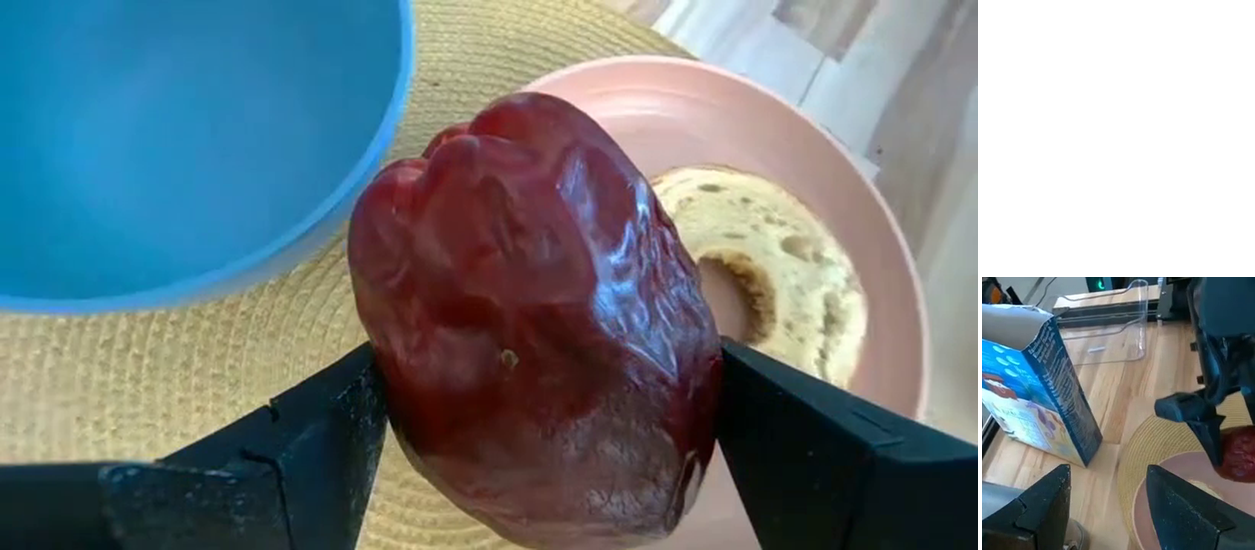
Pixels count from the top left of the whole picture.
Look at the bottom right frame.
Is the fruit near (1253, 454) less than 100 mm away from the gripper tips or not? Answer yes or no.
no
